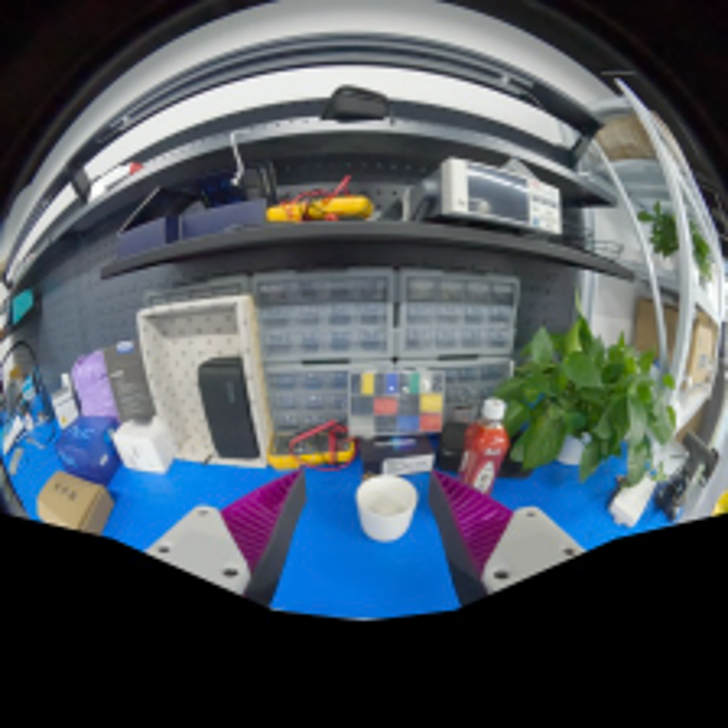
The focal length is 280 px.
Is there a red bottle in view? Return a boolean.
True

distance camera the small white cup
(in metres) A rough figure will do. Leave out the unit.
0.42

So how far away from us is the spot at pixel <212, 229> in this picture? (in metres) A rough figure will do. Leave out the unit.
0.45

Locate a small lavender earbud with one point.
Small lavender earbud not found

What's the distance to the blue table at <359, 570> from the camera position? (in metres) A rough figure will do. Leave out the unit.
0.33

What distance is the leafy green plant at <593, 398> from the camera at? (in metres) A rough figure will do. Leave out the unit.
0.38

